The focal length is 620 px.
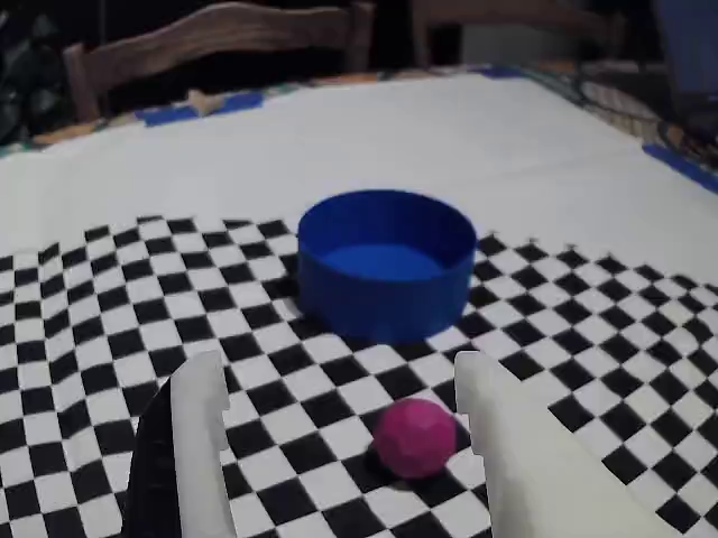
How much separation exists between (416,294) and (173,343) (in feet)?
0.42

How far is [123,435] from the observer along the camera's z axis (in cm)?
24.4

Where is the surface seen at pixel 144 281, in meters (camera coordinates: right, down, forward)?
(-0.152, 0.010, 0.333)

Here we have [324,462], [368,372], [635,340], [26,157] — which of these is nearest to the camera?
[324,462]

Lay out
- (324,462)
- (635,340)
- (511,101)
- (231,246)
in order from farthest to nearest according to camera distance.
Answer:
(511,101) → (231,246) → (635,340) → (324,462)

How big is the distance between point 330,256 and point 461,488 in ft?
0.61

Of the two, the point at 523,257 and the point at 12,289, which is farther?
the point at 523,257

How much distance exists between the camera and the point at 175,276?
0.34 meters

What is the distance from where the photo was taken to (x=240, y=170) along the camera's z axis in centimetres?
47.4

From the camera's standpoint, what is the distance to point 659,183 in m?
0.53

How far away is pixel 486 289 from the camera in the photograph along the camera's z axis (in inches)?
14.51

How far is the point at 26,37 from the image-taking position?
0.77 metres

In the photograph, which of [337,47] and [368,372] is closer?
[368,372]

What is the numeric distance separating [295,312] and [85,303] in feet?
0.42

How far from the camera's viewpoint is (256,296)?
1.130 feet

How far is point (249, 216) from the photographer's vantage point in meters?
0.41

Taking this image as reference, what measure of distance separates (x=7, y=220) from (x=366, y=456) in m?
0.34

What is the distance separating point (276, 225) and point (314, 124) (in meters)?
0.19

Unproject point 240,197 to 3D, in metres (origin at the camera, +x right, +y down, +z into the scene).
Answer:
(-0.119, -0.049, 0.436)

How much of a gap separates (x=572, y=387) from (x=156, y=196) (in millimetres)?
322

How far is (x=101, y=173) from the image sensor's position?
1.494 ft

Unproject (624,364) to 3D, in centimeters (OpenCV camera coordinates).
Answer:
(12.1, 5.5, 31.6)
